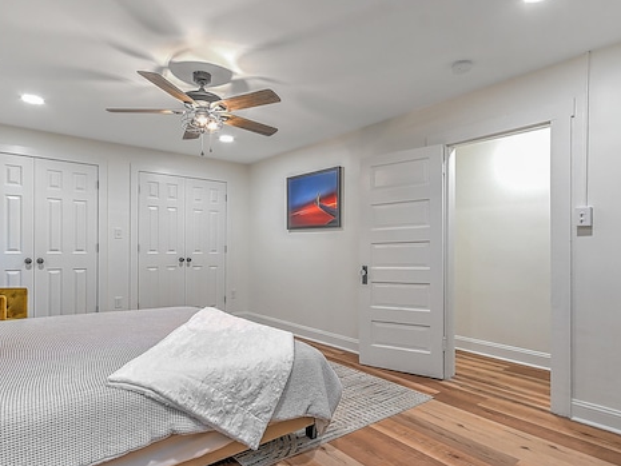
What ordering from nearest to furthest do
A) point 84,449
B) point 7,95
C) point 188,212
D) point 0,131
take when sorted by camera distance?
point 84,449, point 7,95, point 0,131, point 188,212

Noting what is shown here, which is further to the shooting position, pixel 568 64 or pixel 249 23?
pixel 568 64

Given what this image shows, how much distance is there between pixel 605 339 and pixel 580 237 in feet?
2.19

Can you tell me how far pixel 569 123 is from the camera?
2.59 meters

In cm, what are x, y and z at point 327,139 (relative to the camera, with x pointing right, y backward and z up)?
(20, -449, 109)

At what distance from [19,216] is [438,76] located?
4.30 meters

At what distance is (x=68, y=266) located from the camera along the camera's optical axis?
4.20 m

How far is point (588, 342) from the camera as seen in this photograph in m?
2.47

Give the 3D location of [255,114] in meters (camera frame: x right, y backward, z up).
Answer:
(-0.52, -3.61, 1.12)

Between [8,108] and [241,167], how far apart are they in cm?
285

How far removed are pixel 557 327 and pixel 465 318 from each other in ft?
5.49

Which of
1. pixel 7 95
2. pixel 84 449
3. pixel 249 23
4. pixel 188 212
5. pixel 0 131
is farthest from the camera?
pixel 188 212

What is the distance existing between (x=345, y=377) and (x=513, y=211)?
2.38 metres

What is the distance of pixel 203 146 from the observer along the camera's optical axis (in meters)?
4.72

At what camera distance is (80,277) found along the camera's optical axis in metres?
4.27

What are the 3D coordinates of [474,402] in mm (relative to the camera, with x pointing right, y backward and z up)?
(1219, -2786, -1266)

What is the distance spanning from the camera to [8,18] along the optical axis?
207 centimetres

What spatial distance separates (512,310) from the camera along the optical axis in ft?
12.6

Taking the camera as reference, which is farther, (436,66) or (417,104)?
(417,104)

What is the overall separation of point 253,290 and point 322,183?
82.6 inches

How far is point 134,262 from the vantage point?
466 cm

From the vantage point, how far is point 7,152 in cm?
391

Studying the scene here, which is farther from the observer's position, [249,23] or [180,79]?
[180,79]
